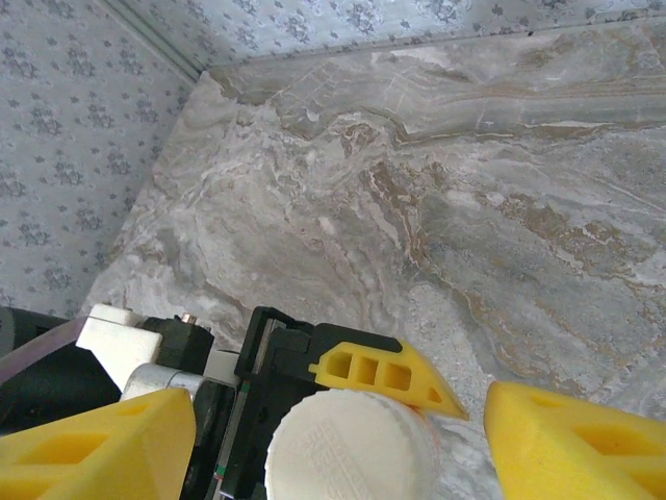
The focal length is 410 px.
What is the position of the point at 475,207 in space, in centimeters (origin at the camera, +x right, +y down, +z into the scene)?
(13.6, -4.1, 39.1)

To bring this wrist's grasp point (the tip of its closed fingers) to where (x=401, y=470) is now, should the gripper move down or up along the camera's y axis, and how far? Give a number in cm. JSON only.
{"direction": "down", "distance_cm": 1.8}

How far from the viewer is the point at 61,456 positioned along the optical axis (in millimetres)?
71

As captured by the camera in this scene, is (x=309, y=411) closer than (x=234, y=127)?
Yes

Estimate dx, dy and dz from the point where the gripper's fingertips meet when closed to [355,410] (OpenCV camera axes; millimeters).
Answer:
(4, 7, 13)

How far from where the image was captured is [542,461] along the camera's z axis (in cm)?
7.0

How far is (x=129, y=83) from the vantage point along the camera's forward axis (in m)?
0.743

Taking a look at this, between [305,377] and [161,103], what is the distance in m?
0.784

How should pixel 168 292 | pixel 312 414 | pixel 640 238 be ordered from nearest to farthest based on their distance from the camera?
1. pixel 312 414
2. pixel 640 238
3. pixel 168 292

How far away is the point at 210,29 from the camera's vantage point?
0.690 m

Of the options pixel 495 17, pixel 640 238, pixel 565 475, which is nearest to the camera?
pixel 565 475

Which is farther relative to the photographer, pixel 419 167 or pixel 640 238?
pixel 419 167

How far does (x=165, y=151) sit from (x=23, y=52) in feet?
0.792

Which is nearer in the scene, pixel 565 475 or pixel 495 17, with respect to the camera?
pixel 565 475

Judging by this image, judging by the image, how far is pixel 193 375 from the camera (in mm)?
125

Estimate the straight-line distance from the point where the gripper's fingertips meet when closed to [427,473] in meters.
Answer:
0.034

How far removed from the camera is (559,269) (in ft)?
1.092

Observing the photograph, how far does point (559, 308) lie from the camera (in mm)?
322

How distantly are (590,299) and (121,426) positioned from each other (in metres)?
0.339

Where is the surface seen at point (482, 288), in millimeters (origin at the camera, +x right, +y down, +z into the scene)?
(131, 33, 360)

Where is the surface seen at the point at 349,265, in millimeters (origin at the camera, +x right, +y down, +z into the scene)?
(16, 16, 441)

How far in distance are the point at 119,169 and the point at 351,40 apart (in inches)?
19.21

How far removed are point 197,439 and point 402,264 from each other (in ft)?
1.000

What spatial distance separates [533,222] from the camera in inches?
14.08

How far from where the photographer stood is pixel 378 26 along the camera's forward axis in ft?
1.764

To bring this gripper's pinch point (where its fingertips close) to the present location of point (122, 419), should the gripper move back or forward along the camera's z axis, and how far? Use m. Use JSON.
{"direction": "back", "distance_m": 0.019}

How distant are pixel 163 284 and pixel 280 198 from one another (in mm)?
224
